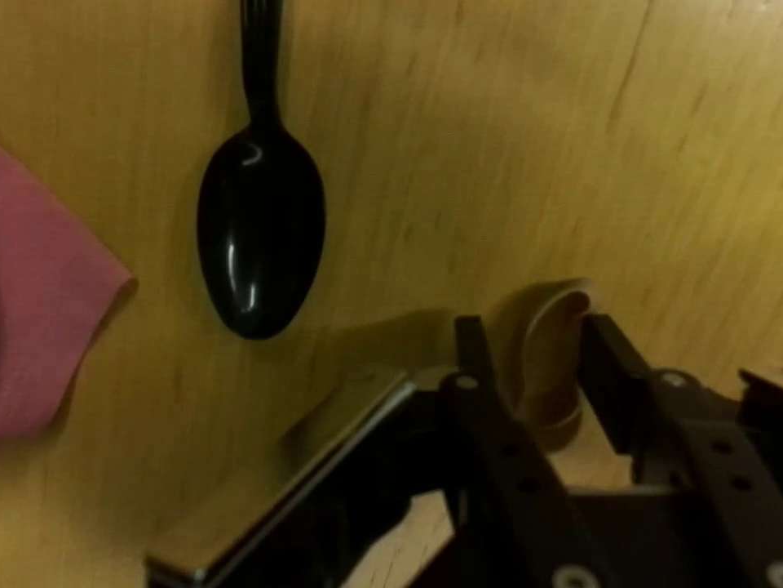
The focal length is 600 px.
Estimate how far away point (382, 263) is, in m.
0.179
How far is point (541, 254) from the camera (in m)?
0.175
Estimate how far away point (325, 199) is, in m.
0.174
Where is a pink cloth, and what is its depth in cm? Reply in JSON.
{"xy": [19, 278], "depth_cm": 18.5}
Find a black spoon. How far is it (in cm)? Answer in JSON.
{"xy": [262, 211], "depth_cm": 16.2}
